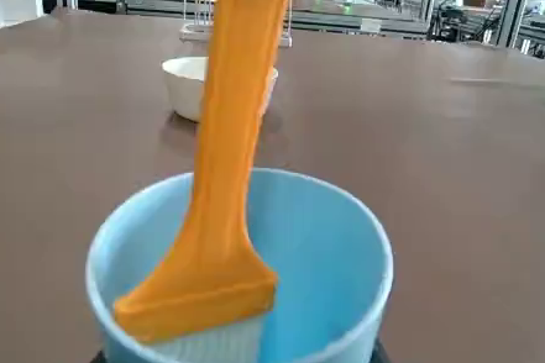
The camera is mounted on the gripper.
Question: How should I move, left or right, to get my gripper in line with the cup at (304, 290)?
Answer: right

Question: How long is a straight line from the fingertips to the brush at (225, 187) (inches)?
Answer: about 3.0 inches

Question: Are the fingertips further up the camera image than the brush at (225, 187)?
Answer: no

